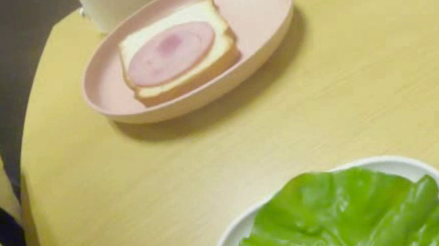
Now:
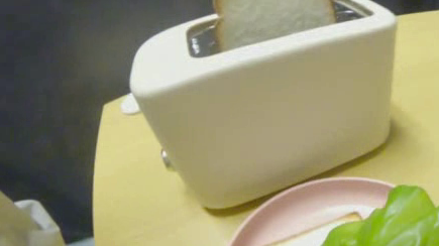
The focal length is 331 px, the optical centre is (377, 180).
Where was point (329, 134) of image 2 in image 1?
out of view
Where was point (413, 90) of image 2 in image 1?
out of view
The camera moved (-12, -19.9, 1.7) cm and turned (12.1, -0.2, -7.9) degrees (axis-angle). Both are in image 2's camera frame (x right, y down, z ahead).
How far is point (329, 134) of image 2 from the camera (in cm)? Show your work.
Match in image 1: out of view, so can't triangulate
Depth by eye: about 28.5 cm
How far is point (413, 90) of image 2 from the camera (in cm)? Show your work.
Match in image 1: out of view, so can't triangulate
Depth by eye: about 43.5 cm
